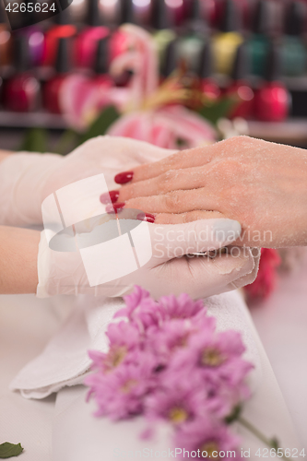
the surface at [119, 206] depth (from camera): 645mm.
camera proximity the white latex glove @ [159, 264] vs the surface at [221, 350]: The surface at [221, 350].
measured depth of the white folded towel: 590mm.
